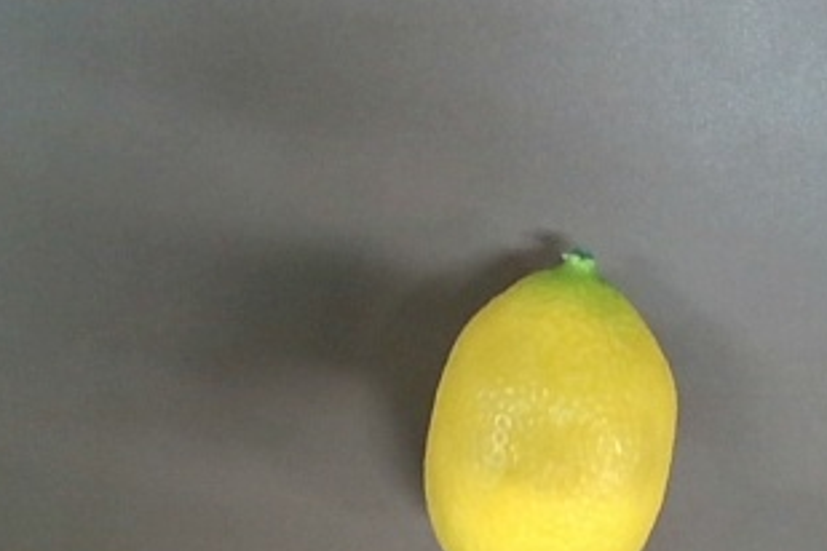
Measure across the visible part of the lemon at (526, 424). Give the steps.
Physical size ≈ 5.8 cm
Edges: (435, 408), (670, 450)
Size in pixels = √((670 − 435)² + (450 − 408)²) = 239 px
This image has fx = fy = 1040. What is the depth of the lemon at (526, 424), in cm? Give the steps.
Depth = focal length × physical size / size in pixels = 1040 × 5.8 / 239 = 25.2 cm
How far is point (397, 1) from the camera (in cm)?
26.9
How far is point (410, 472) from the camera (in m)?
0.302
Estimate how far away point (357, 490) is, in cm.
30.3
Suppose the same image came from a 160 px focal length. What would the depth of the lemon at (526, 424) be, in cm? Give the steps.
Depth = focal length × physical size / size in pixels = 160 × 5.8 / 239 = 3.9 cm
